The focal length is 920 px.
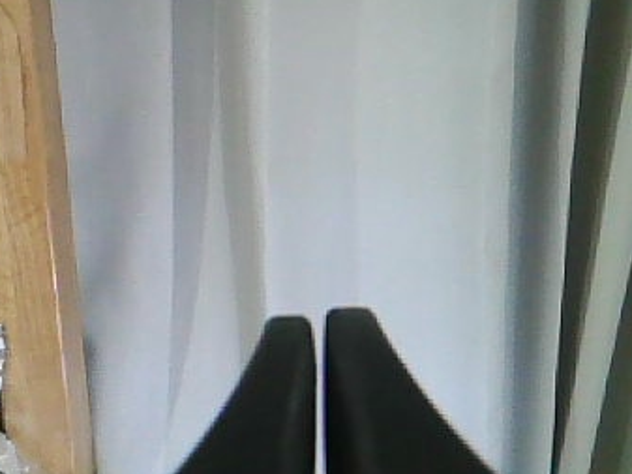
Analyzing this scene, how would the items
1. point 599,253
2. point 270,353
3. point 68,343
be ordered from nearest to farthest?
point 270,353, point 68,343, point 599,253

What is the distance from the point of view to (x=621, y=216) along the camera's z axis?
3.149ft

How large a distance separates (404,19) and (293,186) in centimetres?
17.4

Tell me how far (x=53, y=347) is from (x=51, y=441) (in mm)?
92

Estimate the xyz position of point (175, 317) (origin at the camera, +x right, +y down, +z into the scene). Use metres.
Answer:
(-0.133, 0.076, 0.896)

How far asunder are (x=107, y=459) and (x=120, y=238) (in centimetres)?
21.4

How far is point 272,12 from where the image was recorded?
740mm

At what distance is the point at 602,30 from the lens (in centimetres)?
90.8

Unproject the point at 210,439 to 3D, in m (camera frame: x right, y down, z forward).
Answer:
(-0.010, 0.019, 0.089)

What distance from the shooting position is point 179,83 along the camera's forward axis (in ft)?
2.736

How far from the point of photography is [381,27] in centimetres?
79.8

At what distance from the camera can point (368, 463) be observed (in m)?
0.086

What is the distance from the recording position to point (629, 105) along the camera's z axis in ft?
2.955

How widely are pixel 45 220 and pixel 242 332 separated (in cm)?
22.3

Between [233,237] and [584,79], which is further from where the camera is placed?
[584,79]

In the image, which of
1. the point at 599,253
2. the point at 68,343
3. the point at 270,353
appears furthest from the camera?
the point at 599,253

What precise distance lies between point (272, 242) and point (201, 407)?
8.11 inches

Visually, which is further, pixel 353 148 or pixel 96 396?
pixel 96 396

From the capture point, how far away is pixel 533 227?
967 millimetres

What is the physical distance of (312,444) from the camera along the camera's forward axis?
10.1 centimetres

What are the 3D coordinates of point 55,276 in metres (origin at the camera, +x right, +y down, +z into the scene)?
(-0.210, 0.031, 0.759)

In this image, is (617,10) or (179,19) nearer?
(179,19)

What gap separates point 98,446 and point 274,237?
278 mm
